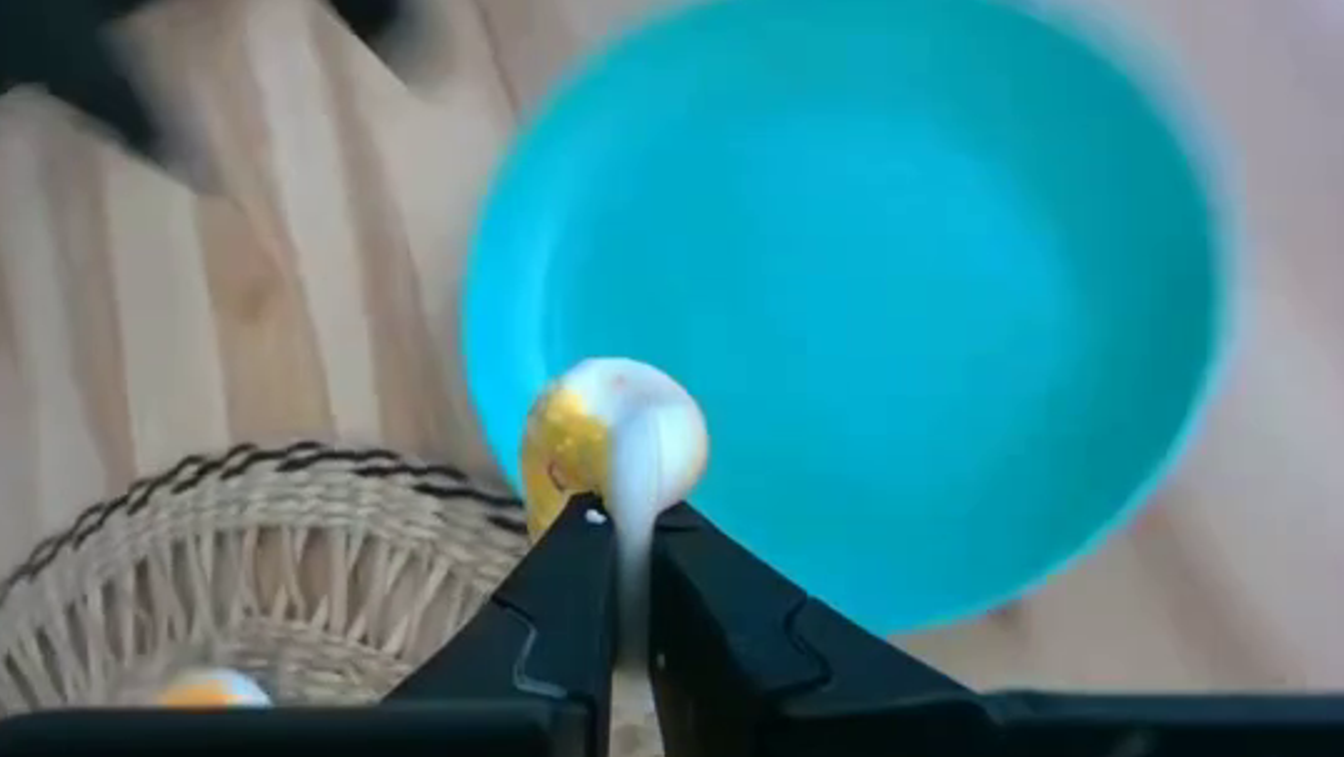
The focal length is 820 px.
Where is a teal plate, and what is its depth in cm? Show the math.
Position in the image: (848, 206)
Edge pixels: (522, 136), (1194, 414)
Span in pixels = sqrt((1194 - 522)^2 + (414 - 136)^2) = 727 px
True span: about 19.6 cm
Distance from the camera = focal length * true span / span in pixels = 820 * 19.6 / 727 = 22.1 cm
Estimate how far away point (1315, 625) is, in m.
0.18
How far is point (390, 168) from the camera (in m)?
0.31
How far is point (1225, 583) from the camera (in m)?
0.19
